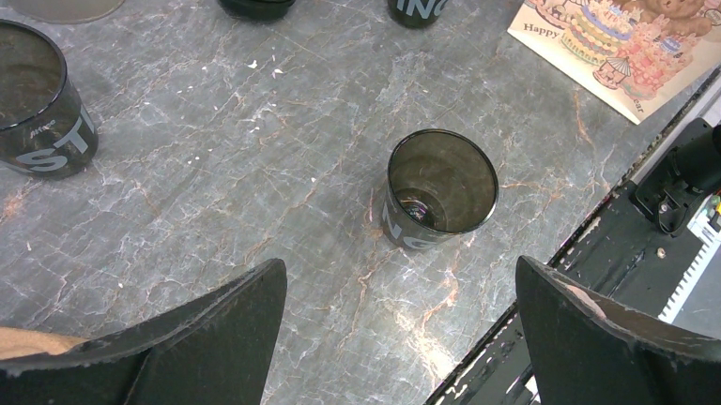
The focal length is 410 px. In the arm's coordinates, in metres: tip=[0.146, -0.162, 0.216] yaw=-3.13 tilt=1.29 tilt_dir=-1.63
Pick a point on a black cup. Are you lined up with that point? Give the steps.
Black cup: pixel (48, 138)
Spot straight below the gripper: (342, 334)
Error right in the image ≈ -0.214 m
Error up in the image ≈ 0.117 m
Image right, in the arm's axes = (cos(yaw), sin(yaw)) = (cos(-3.13), sin(-3.13)) = (-1.000, -0.012)
Image up, in the arm's axes = (-sin(yaw), cos(yaw)) = (0.012, -1.000)
Move = error right * image right + error up * image up = -0.214 * (-1.000, -0.012) + 0.117 * (0.012, -1.000) = (0.215, -0.114) m
New position = tip + move = (0.146, -0.162) + (0.215, -0.114) = (0.361, -0.276) m
Distance to move = sqrt(0.215^2 + (-0.114)^2) = 0.243 m
Lined up (within 0.02 m)? 0.243 >= 0.02, so no
